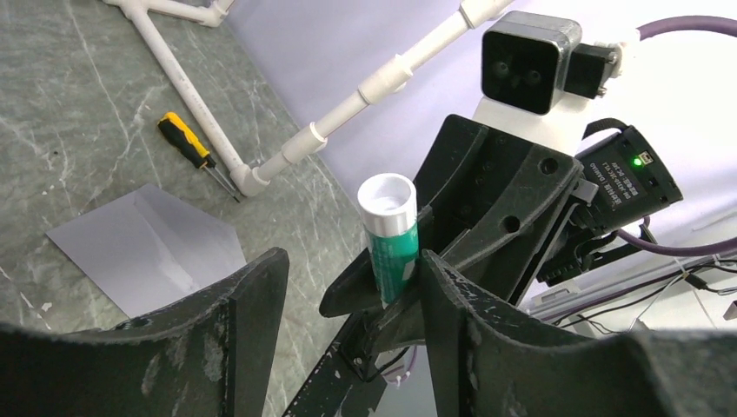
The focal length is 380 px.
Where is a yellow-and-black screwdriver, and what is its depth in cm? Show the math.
Pixel: (177, 134)
Opposite edges: (162, 117), (238, 199)
Size in the image = sqrt((238 - 162)^2 + (199 - 117)^2) = 112 px
Real size ≈ 15.7 cm
Depth = focal length * real size / size in the image = 380 * 15.7 / 112 = 53.3 cm
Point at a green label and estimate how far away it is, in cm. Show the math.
Pixel: (395, 251)
Opposite edges: (372, 268), (414, 261)
Size in the image = sqrt((414 - 372)^2 + (268 - 261)^2) = 43 px
Real size ≈ 1.6 cm
Depth = focal length * real size / size in the image = 380 * 1.6 / 43 = 14.1 cm
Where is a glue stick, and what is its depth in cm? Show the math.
Pixel: (388, 193)
Opposite edges: (367, 243), (417, 233)
Size in the image = sqrt((417 - 367)^2 + (243 - 233)^2) = 51 px
Real size ≈ 1.8 cm
Depth = focal length * real size / size in the image = 380 * 1.8 / 51 = 13.4 cm
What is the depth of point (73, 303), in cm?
35.7
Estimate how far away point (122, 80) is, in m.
0.532
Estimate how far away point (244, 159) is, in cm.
65.5
